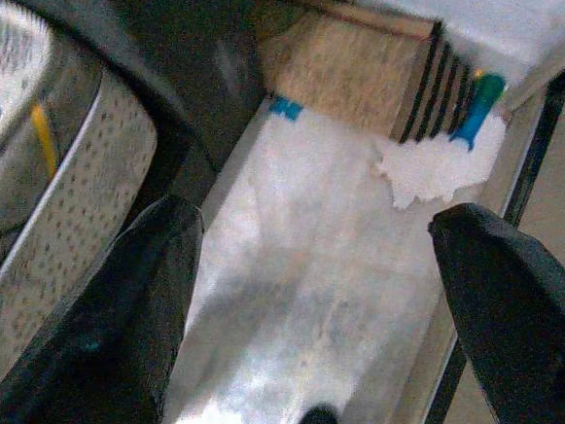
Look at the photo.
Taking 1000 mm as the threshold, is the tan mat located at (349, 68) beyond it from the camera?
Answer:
nope
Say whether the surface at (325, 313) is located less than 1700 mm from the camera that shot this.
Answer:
yep
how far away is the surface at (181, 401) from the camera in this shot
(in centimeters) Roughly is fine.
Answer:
68
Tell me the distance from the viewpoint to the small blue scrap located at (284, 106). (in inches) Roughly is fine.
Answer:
31
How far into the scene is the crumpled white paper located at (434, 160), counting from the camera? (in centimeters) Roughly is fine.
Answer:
74
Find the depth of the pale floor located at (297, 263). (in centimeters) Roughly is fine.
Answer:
72
